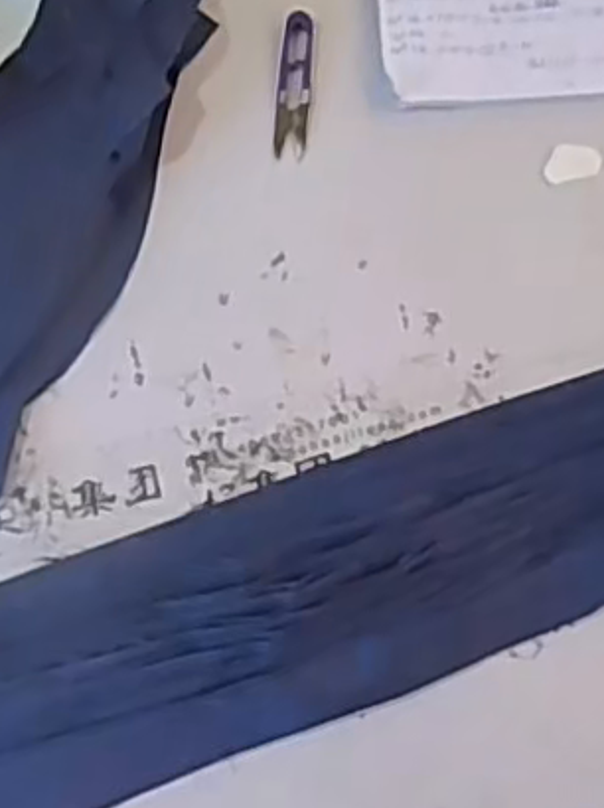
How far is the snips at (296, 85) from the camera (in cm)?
76.1
